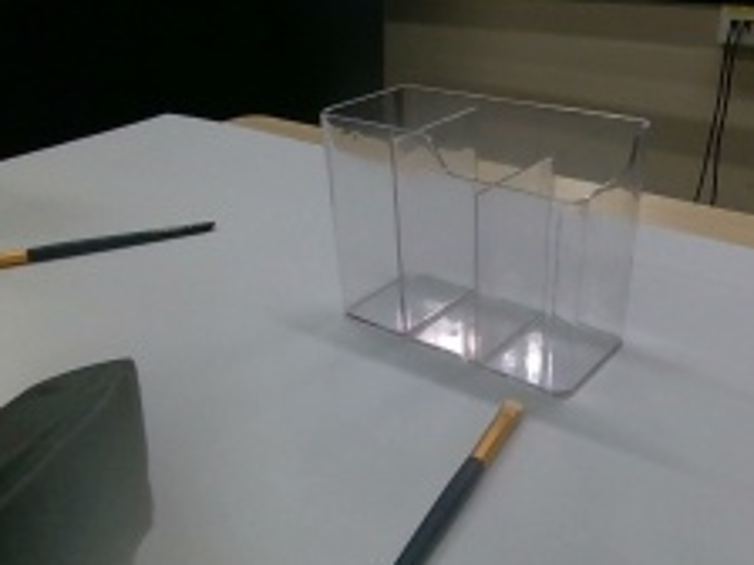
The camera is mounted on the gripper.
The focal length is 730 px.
(1) Which one is closer up, the pen at (5,260) or the organizer?
Solution: the organizer
(2) How wide must the gripper open to fit around the organizer (inches)? Write numbers in words.
Solution: five inches
(3) Say the depth of the pencil at (452,499). Report lengths in inches. Write numbers in words.
Solution: ten inches
